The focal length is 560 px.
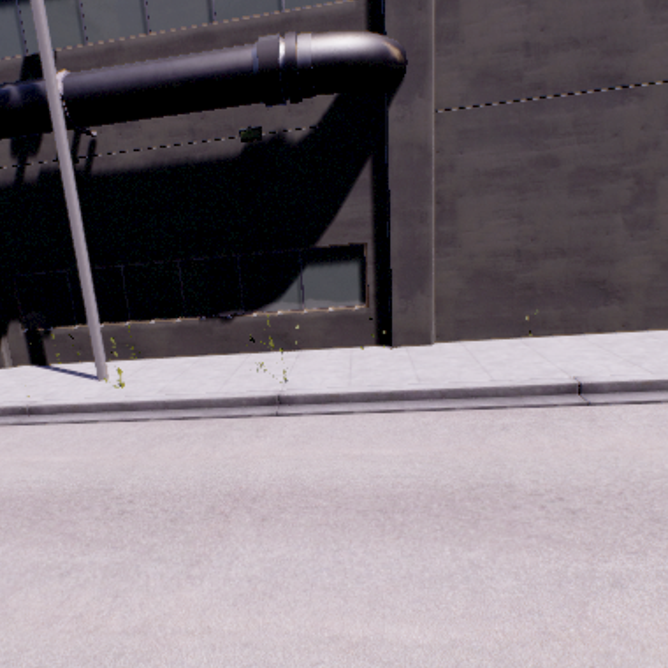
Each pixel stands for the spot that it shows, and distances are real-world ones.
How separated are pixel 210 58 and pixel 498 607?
1100cm

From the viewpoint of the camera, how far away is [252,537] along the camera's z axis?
18.6 ft

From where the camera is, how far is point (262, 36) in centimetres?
1282

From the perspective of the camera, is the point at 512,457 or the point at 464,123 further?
the point at 464,123

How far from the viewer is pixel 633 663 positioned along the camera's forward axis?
12.8ft

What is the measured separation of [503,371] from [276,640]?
25.4 ft

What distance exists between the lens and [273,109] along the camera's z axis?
42.8 feet

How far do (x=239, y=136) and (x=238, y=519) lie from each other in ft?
31.4

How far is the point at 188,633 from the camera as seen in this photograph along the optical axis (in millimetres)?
4170

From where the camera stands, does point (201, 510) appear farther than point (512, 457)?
No

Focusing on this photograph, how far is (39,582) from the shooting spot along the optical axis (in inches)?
192

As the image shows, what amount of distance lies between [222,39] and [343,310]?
6399 millimetres

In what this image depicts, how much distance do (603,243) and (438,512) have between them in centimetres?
932

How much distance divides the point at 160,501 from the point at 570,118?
37.1 ft

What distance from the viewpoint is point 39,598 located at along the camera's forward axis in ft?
15.2

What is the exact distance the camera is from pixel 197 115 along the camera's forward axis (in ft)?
43.0

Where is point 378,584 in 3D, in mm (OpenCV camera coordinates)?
(385, 2231, 4823)

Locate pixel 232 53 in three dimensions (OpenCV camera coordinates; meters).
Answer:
(-2.05, -5.34, 11.56)

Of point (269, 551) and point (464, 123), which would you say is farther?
point (464, 123)

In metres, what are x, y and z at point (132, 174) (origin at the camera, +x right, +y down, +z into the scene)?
(-4.82, -3.68, 13.36)

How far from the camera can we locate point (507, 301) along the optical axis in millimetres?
13595

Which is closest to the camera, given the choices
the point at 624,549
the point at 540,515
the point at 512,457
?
the point at 624,549

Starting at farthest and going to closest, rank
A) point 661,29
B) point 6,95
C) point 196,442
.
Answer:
point 661,29 > point 6,95 > point 196,442
